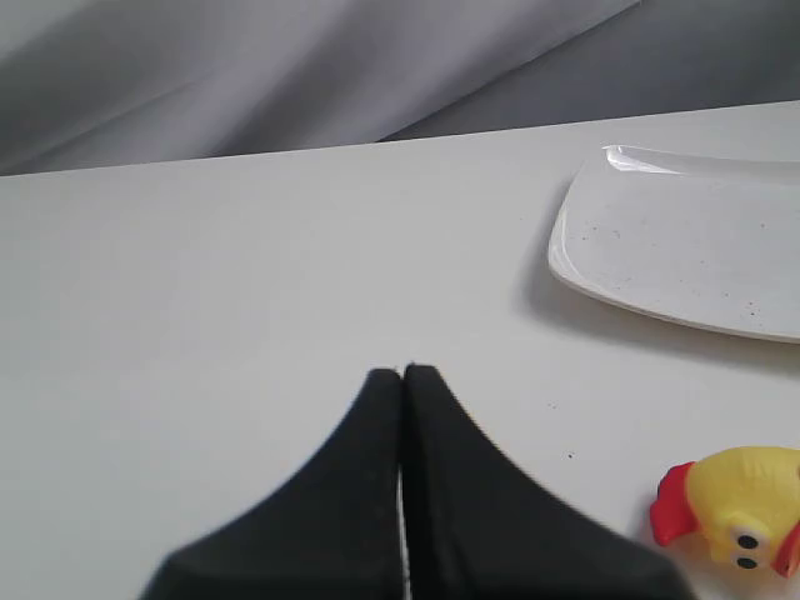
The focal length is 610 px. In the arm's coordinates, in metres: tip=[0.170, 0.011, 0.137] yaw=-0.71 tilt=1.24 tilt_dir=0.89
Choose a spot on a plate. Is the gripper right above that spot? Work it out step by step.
Plate: at (688, 244)
Going straight down, the gripper lands: below the image
Error right in the image ≈ 0.192 m
Error up in the image ≈ 0.283 m
Image right, in the arm's axes = (cos(yaw), sin(yaw)) = (cos(-0.71), sin(-0.71)) = (0.758, -0.652)
Image up, in the arm's axes = (-sin(yaw), cos(yaw)) = (0.652, 0.758)
Move = error right × image right + error up × image up = 0.192 × (0.758, -0.652) + 0.283 × (0.652, 0.758) = (0.330, 0.089) m
Goal = tip + move = (0.170, 0.011) + (0.330, 0.089) = (0.500, 0.100) m
Length of the move = √(0.330² + 0.089²) = 0.342 m
Lined up (within 0.02 m)? 0.342 ≥ 0.02, so no
